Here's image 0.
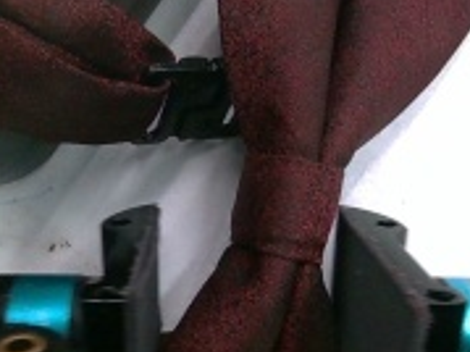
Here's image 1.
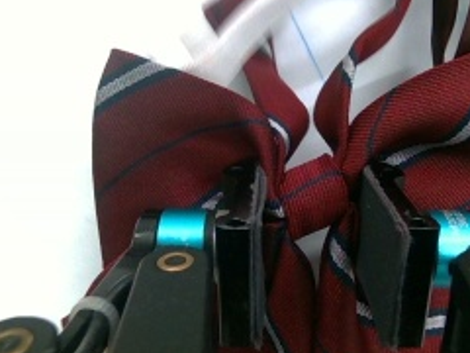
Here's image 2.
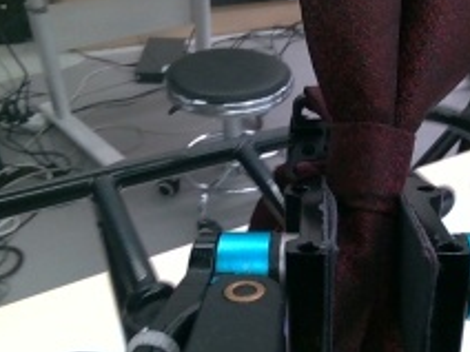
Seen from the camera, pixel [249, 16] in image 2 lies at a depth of 269.0 cm.
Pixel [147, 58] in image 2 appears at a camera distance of 228.7 cm.
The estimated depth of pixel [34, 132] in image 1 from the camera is 15.0 cm.
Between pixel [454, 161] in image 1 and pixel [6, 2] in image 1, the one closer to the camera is pixel [454, 161] in image 1.
